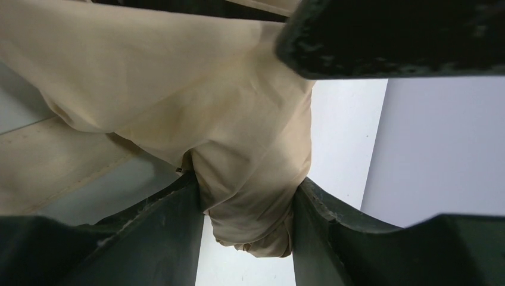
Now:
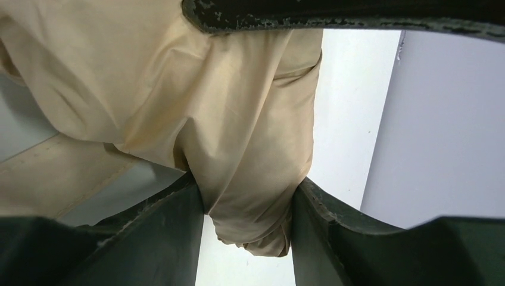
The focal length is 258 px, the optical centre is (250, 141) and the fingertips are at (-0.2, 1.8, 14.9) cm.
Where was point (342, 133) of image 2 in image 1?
[340, 139]
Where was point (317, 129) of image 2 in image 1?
[314, 131]
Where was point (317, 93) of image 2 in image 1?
[313, 99]
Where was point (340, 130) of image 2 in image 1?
[338, 136]
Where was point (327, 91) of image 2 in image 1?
[323, 97]
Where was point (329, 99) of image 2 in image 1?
[325, 104]
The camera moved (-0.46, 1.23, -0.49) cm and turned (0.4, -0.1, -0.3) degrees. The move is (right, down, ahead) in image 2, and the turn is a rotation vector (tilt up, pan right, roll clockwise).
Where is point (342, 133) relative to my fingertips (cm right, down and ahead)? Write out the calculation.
Same point in image 1: (340, 139)
Lens distortion: small
With the camera's turn undone = (340, 139) rotated by (-0.4, 0.1, 0.3) degrees = (341, 141)
Parallax in y = 141 - 133 = 8 px, too small to triangulate
Depth ≈ 35.9 cm
Right of the camera = (x - centre x) · depth / focal length = (342 - 250) · 35.9 / 258 = 12.8 cm
Down from the camera = (y - centre y) · depth / focal length = (133 - 141) · 35.9 / 258 = -1.1 cm
Offset = (right, down, depth) - fingertips = (12.8, -1.1, 35.9) - (-0.2, 1.8, 14.9) = (13.0, -2.9, 21.0) cm
Between the fingers? no
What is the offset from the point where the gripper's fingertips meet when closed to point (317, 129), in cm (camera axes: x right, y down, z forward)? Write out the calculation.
Same point in image 1: (314, 131)
Lens distortion: small
With the camera's turn undone = (314, 131) rotated by (-0.4, 0.1, 0.3) degrees = (315, 133)
Parallax in y = 133 - 129 = 4 px, too small to triangulate
Depth ≈ 28.2 cm
Right of the camera = (x - centre x) · depth / focal length = (317 - 250) · 28.2 / 258 = 7.3 cm
Down from the camera = (y - centre y) · depth / focal length = (129 - 141) · 28.2 / 258 = -1.3 cm
Offset = (right, down, depth) - fingertips = (7.3, -1.3, 28.2) - (-0.2, 1.8, 14.9) = (7.5, -3.1, 13.3) cm
Between the fingers? no
